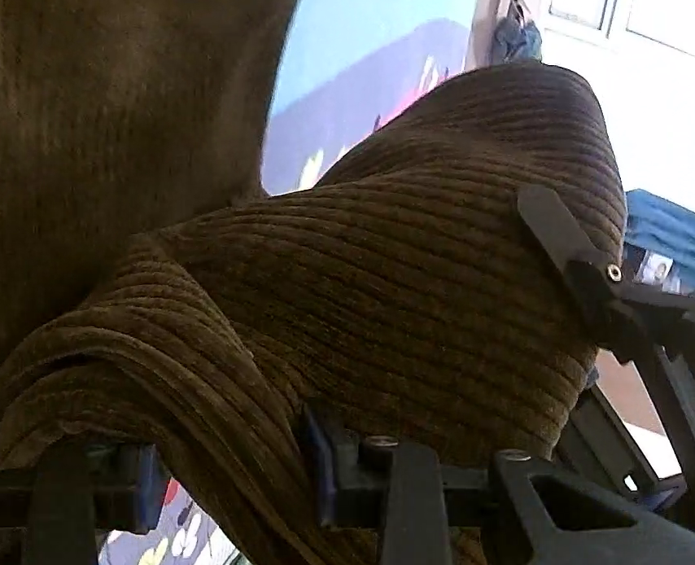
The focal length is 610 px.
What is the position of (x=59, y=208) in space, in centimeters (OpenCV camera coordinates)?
(-10.0, -2.6, 19.4)

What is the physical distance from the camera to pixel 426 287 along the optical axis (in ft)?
0.522

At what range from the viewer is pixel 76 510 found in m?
0.076

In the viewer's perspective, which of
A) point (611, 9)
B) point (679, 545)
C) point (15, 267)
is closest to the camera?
point (679, 545)

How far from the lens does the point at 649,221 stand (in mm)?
2534

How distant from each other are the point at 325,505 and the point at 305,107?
42.9 centimetres

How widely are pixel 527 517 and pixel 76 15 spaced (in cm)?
17.6

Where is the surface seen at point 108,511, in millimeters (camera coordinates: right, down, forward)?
(-41, 41, 95)

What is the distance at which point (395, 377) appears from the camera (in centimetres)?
15.5

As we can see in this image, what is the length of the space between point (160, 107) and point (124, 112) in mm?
23

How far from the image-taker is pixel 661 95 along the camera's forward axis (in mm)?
2489

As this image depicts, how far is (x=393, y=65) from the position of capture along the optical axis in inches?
29.48

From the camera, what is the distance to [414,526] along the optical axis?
79 millimetres

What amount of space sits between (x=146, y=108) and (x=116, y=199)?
38mm

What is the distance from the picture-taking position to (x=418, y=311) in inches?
6.22

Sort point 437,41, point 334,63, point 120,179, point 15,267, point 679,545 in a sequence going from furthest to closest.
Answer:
point 437,41
point 334,63
point 120,179
point 15,267
point 679,545

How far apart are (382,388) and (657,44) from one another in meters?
2.869

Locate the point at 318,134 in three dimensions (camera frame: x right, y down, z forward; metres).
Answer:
(-0.025, -0.137, 0.553)

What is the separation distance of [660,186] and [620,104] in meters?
0.447

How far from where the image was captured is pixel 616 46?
245.5 centimetres

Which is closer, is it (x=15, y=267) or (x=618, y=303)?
(x=618, y=303)

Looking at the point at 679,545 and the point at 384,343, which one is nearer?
the point at 679,545

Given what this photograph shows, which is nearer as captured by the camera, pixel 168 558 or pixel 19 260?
pixel 19 260
